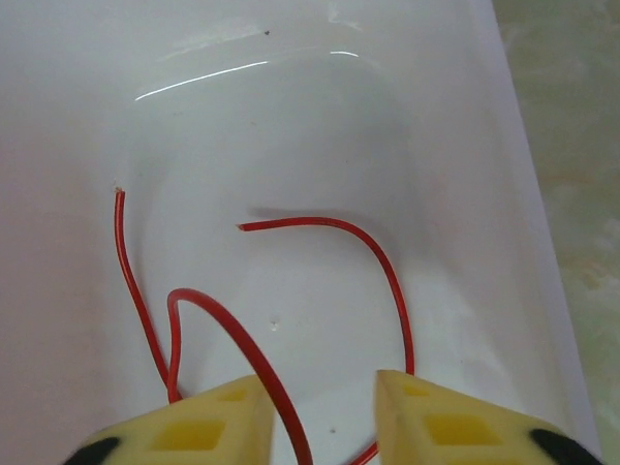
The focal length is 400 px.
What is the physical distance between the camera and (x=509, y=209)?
0.149 m

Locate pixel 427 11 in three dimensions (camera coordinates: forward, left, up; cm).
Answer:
(11.9, -3.5, 6.6)

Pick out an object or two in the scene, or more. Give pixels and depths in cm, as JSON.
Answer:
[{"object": "white tub", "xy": [293, 110], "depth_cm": 16.6}]

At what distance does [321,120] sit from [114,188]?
93mm

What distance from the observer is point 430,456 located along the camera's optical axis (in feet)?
0.189

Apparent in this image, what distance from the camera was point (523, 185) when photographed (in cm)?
15.1

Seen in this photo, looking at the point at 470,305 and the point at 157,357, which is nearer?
the point at 470,305

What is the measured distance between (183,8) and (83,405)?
0.484ft

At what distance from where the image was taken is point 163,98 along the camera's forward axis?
0.558 ft

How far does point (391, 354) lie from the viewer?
0.498ft

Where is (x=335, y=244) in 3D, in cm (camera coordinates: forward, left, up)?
(15.9, -1.0, -0.5)

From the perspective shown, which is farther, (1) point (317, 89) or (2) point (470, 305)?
(1) point (317, 89)

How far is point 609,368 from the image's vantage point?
0.467 feet

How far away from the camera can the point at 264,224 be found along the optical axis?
0.164 meters

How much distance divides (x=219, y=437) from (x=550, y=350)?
0.433ft

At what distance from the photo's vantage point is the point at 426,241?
152 millimetres

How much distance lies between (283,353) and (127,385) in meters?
0.065
